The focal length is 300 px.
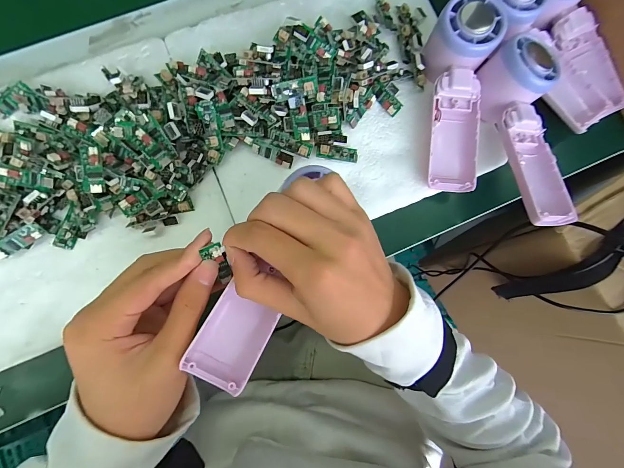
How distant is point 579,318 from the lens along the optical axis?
1.094 feet

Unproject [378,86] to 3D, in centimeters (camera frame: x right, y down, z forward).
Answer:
(6.4, -14.2, 28.5)

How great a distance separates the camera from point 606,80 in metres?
0.30

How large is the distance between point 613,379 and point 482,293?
16.7 cm

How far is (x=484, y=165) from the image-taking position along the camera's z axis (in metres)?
0.30

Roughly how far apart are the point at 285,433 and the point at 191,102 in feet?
1.06

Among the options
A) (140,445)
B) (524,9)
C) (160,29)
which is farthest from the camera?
(160,29)

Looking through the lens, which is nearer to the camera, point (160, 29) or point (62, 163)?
point (62, 163)

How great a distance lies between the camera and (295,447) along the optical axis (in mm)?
290

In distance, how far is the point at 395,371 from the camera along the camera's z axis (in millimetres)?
207

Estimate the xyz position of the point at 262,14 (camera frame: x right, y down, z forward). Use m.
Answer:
(-0.050, -0.226, 0.304)

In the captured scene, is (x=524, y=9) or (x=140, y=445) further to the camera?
(x=524, y=9)

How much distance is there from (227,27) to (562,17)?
327 mm

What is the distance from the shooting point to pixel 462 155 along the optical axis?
27.5 cm

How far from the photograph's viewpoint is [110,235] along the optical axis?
265mm

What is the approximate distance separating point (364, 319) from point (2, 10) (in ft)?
3.15

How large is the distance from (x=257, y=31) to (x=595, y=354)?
1.714 ft

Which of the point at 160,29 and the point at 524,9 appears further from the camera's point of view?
the point at 160,29

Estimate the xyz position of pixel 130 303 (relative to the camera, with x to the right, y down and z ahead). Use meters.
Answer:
(-0.107, 0.041, 0.175)

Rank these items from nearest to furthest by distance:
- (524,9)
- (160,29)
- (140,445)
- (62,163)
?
(140,445), (62,163), (524,9), (160,29)

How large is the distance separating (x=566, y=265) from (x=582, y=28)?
0.754 feet

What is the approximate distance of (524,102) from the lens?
0.26m

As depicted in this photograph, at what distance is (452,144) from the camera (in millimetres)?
283
